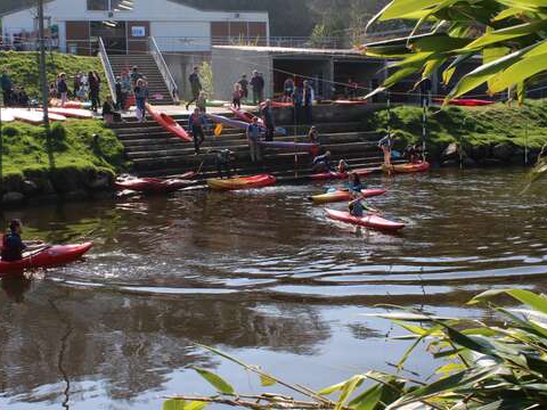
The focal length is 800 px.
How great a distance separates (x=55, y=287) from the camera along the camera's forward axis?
499 inches

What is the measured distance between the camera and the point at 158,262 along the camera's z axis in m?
14.2

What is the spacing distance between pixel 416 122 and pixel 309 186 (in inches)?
318

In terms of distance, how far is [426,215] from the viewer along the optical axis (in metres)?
18.4

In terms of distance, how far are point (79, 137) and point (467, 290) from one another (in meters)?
16.0

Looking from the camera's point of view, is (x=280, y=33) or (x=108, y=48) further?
(x=280, y=33)

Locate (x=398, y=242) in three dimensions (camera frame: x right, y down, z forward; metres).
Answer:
(2.40, 0.71, 15.50)

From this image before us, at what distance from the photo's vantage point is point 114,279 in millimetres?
13010

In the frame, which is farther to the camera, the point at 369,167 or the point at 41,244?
the point at 369,167

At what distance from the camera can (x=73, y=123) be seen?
2559 cm

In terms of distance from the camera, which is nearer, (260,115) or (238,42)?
(260,115)

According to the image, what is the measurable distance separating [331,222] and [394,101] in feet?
69.0

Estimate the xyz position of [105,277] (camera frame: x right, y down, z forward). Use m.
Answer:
(-2.79, 1.20, 13.14)

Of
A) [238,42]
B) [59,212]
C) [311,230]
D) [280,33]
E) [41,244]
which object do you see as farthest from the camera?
[280,33]

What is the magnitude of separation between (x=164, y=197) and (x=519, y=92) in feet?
65.3

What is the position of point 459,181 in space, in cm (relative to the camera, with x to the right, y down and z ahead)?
(563, -71, 2444)

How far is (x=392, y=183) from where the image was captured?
2375 cm

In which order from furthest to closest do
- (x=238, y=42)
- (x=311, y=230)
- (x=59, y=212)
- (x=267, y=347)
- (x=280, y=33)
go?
(x=280, y=33)
(x=238, y=42)
(x=59, y=212)
(x=311, y=230)
(x=267, y=347)

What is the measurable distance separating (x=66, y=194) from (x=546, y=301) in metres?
20.5

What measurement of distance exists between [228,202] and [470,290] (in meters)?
10.3

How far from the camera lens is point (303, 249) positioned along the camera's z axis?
15.0m

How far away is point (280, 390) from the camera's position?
8081mm

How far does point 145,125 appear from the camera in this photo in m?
26.6
